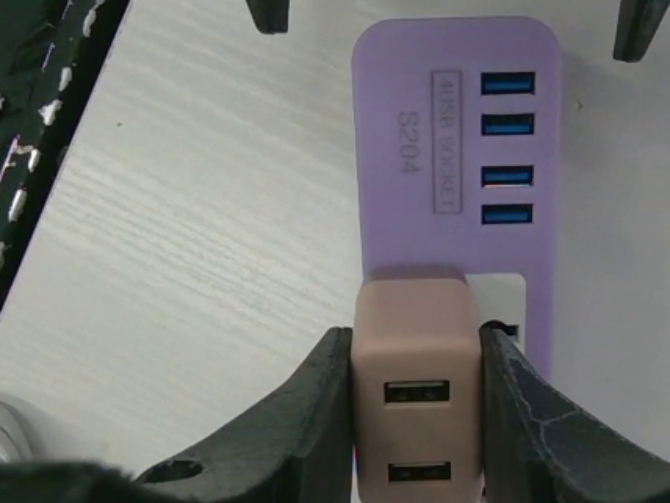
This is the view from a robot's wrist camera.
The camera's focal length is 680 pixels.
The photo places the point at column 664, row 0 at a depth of 14.1cm.
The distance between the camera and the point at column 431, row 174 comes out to 16.0cm.
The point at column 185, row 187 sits 23.9cm from the camera.
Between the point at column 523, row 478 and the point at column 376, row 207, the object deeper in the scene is the point at column 376, row 207.
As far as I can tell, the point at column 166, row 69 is 23.8cm from the camera.
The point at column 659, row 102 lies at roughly 21.4cm from the camera.
